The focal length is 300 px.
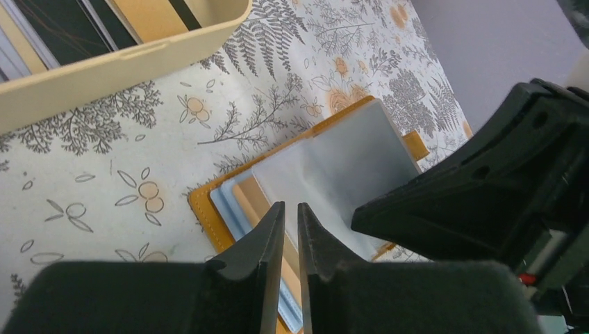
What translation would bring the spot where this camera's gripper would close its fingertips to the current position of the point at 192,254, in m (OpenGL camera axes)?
(-0.052, -0.025, -0.007)

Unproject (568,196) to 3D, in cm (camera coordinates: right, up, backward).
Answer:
(12.3, -1.2, -13.3)

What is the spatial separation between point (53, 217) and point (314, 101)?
7.90 inches

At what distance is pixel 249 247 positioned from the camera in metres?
0.088

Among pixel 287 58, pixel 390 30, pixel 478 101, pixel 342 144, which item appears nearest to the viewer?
pixel 342 144

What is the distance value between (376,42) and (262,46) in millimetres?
211

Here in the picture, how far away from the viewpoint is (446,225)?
169 mm

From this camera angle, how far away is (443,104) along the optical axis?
0.491 metres

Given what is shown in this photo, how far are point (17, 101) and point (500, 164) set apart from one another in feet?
0.637

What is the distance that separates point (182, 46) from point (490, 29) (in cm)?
58.4

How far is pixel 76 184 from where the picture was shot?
132 millimetres

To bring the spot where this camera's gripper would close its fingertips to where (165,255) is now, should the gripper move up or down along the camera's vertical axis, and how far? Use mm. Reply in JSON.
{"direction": "down", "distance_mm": 24}

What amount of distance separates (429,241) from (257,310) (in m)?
0.148

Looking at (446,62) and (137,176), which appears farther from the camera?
(446,62)

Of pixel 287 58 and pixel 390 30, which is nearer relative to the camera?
pixel 287 58

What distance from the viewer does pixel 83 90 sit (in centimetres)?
12.2

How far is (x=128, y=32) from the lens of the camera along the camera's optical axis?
154mm

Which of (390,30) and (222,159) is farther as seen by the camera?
(390,30)

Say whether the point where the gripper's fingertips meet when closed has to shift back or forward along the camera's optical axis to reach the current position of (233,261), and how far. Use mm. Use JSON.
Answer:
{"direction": "back", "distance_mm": 73}

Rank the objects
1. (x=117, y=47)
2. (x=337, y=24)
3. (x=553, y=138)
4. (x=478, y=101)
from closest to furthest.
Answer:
(x=553, y=138), (x=117, y=47), (x=337, y=24), (x=478, y=101)

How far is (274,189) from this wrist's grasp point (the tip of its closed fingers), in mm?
32

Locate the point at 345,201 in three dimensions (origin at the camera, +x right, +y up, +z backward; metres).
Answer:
(0.033, -0.021, -0.201)

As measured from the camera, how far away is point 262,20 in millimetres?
250

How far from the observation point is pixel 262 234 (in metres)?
0.100

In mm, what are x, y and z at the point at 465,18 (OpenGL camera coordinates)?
(310, 277, -540)

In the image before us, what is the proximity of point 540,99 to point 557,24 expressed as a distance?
19.70 inches

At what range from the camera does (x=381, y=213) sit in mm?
180
